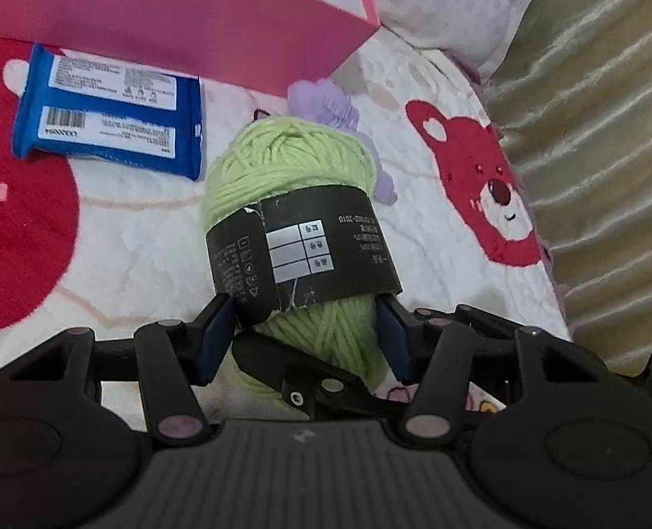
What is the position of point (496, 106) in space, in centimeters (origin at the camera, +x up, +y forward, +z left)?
(35.4, 87.2, -40.2)

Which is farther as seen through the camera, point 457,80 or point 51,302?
point 457,80

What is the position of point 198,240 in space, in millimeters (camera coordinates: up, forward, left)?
(14, 257, 80)

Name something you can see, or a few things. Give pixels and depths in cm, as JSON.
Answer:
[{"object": "green yarn ball", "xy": [291, 175], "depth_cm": 14.6}, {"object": "beige curtain", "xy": [635, 84], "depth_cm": 59.3}, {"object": "bedspread", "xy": [116, 242], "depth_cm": 22.4}, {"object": "blue wipes pack", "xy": [110, 113], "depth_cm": 22.6}, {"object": "open pink box", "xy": [161, 0], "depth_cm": 20.9}]

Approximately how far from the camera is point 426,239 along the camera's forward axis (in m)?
0.380

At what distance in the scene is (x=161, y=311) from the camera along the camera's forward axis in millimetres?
228

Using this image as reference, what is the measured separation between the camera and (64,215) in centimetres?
20.8

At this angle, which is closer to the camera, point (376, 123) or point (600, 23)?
point (376, 123)

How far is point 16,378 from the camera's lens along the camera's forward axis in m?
0.067

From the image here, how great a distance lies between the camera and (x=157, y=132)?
24.5 centimetres

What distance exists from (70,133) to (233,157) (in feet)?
0.429

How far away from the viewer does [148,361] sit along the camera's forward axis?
3.30 inches

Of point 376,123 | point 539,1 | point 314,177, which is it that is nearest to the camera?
point 314,177

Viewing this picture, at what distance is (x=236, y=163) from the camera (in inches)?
5.91

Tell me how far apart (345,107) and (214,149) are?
0.352ft

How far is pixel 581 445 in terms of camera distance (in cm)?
5.4

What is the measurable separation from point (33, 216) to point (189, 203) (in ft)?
0.333

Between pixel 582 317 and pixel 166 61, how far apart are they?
2.832 feet
